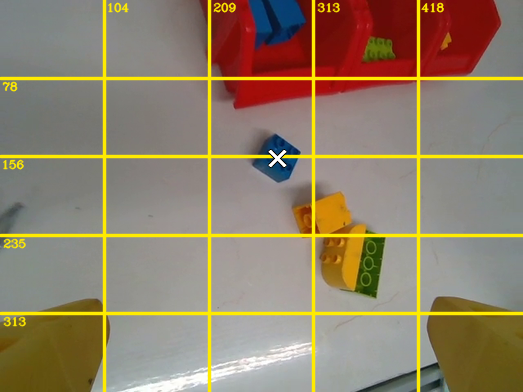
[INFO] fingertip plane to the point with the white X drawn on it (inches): 7.9
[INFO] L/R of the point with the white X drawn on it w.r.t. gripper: right
